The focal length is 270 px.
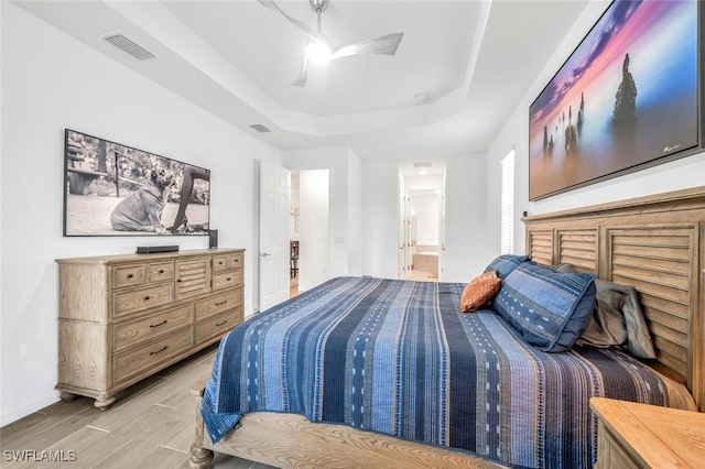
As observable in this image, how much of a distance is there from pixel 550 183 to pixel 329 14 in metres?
2.16

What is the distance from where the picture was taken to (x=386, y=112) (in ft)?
12.4

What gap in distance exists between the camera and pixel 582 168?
1680 millimetres

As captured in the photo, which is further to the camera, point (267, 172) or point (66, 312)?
point (267, 172)

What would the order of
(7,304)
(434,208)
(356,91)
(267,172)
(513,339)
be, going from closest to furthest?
(513,339) → (7,304) → (356,91) → (267,172) → (434,208)

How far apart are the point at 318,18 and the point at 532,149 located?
2.07 meters

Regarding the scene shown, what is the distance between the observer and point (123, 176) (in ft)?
7.67

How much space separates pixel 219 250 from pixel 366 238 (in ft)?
10.0

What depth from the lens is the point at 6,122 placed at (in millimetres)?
1694

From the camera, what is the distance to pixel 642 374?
1015mm

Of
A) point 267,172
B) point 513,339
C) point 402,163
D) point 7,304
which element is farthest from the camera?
point 402,163

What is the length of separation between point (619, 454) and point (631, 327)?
73cm

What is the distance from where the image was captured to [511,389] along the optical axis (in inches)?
42.1

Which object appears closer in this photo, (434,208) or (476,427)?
(476,427)

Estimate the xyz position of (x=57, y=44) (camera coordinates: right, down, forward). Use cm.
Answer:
(-206, -133, 192)

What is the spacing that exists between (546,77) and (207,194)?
11.7 feet

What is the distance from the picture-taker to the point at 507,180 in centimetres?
353

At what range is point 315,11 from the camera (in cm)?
206

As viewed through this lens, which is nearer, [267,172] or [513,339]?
[513,339]

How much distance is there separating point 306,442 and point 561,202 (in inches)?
89.4

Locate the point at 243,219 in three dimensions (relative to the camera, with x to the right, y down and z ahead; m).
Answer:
(-1.54, -0.21, 3.91)

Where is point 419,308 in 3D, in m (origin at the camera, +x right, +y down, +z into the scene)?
(0.45, 0.50, 1.85)

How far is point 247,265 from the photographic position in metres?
3.94
